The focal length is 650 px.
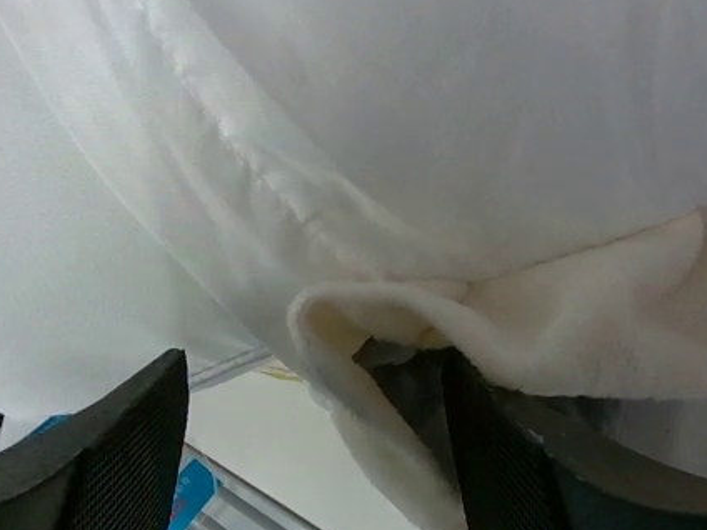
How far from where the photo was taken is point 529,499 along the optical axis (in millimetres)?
92

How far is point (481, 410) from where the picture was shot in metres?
0.119

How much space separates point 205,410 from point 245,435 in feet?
0.170

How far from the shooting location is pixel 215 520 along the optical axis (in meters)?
0.499

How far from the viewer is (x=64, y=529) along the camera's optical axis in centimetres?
7.7

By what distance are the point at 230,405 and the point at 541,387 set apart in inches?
16.07

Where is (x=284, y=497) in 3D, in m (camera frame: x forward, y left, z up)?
(0.453, 0.049, -0.163)

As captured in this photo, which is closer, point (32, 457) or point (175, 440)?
point (32, 457)

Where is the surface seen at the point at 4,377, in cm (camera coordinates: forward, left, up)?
(18.2, 10.1, -3.3)

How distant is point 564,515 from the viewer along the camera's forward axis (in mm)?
79

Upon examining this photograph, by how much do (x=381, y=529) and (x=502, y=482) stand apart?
31.9 centimetres

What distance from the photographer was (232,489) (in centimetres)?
48.8

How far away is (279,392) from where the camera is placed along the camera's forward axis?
0.464m

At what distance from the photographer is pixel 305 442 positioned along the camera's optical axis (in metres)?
0.443

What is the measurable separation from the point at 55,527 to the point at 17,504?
0.010 metres

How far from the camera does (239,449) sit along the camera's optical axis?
0.487 m

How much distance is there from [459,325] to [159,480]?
0.209 ft

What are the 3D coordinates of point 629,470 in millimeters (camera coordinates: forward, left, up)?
(82, -34, -26)

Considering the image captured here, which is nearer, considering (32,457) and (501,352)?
(32,457)

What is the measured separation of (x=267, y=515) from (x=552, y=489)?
41.8 cm
